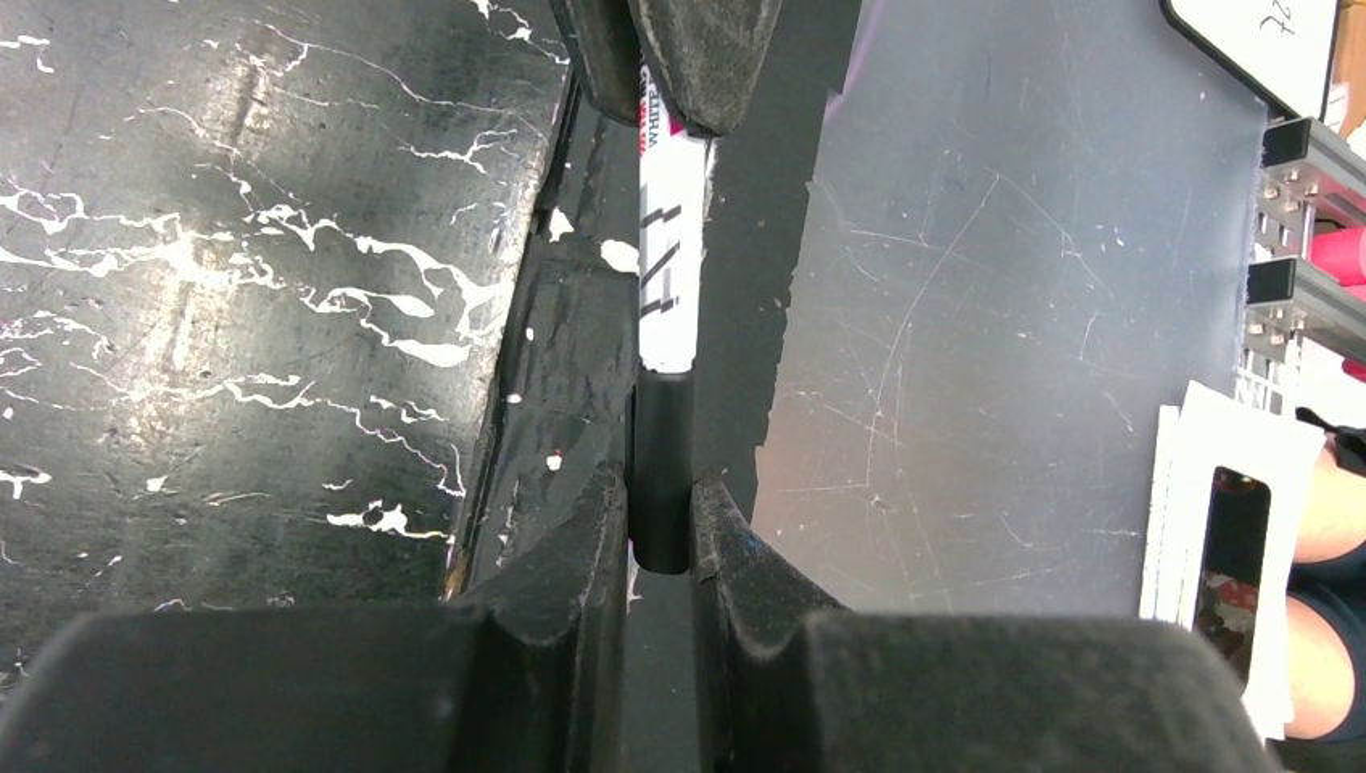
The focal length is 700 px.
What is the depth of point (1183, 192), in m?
0.47
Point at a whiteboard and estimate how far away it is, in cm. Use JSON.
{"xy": [1268, 36], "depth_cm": 51.0}
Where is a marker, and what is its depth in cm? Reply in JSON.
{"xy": [675, 153], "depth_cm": 10.4}
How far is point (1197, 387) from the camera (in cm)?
46.6
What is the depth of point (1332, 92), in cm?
55.3
